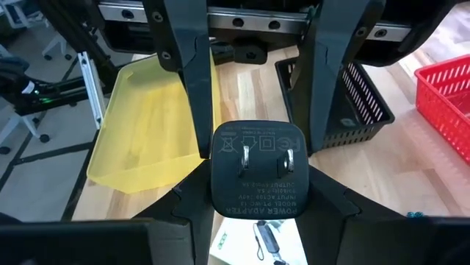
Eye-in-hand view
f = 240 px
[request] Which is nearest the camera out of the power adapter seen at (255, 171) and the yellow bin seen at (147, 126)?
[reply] the power adapter
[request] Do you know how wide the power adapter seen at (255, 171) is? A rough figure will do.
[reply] around 3 cm
